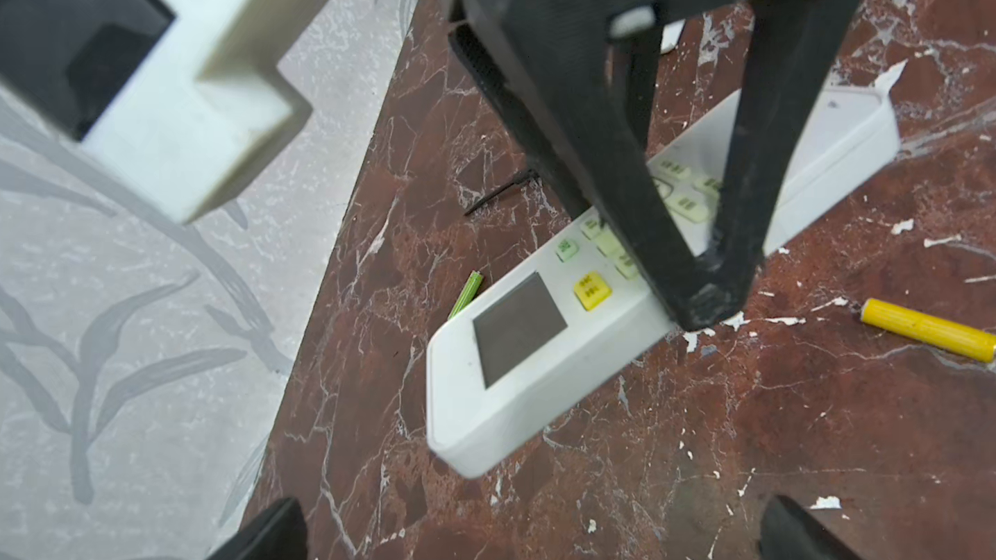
### The yellow battery at 955,338, relative to the gripper: left side or right side? Answer in JSON.
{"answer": "right"}

### If the gripper moves 0.047 m in the direction it points, is it still short of the yellow battery at 955,338, or not? Answer in JSON.
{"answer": true}

### If we only count the gripper's forward direction, how far is the long white remote control at 543,338 from the fingertips in m? Answer in JSON.
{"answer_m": 0.034}

